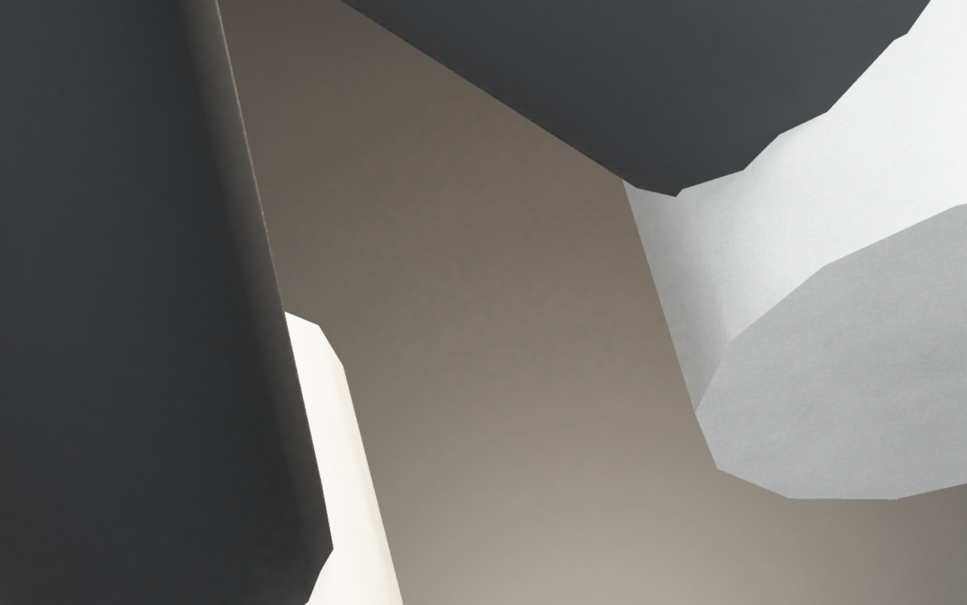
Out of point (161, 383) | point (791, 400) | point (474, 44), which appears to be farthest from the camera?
point (161, 383)

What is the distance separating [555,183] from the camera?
110.4cm

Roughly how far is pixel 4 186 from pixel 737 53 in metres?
0.14

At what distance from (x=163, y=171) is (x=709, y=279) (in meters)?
0.11

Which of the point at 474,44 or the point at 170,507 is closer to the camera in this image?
the point at 474,44

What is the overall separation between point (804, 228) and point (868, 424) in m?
0.06

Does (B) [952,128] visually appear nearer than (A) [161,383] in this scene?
Yes

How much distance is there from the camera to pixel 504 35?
55.6 cm

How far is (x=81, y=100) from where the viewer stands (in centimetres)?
59.2

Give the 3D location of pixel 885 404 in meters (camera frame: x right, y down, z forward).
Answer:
(0.073, 0.019, 0.617)

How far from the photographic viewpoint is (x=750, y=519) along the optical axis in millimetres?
1041

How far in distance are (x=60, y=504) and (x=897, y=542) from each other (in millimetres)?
388

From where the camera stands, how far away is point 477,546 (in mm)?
1037

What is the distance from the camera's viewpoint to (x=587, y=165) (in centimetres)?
110.7

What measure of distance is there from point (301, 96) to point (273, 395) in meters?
0.40

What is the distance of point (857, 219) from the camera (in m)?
0.57

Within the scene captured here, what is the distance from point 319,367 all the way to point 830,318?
11.64 inches

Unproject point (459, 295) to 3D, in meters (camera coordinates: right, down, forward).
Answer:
(-0.008, -0.002, 1.082)

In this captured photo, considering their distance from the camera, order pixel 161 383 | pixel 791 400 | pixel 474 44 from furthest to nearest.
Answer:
pixel 161 383 > pixel 791 400 > pixel 474 44

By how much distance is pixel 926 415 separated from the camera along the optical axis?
62.5 centimetres

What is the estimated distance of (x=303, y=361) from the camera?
2.809 feet

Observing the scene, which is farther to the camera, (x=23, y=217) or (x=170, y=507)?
(x=170, y=507)

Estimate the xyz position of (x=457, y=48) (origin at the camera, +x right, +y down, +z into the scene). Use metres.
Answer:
(-0.004, -0.042, 0.563)
